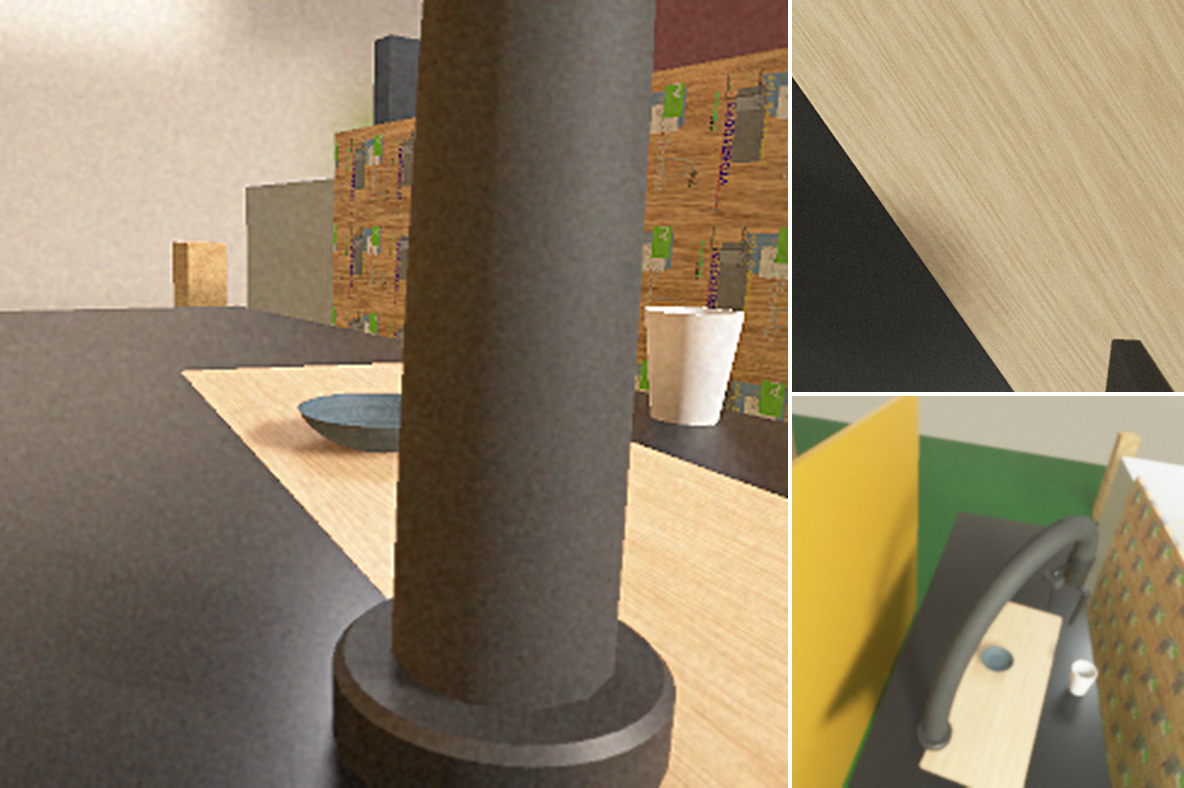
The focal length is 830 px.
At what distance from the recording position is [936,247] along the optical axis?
0.343 meters

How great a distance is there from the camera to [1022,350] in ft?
1.177

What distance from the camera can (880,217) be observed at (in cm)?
33.9

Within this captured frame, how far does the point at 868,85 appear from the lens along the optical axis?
32.4 cm

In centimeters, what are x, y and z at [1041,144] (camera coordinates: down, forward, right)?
(-2.1, 33.5, 2.1)

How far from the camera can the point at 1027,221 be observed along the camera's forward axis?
0.344 metres

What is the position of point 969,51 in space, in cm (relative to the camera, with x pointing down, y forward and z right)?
(-5.7, 32.3, -0.7)

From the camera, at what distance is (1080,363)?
0.362 metres

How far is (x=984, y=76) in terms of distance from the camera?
327 millimetres

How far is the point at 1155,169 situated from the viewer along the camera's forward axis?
342mm

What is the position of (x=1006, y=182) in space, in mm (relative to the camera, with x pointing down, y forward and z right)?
(-6, 338, 7)

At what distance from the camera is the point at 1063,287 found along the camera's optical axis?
352mm
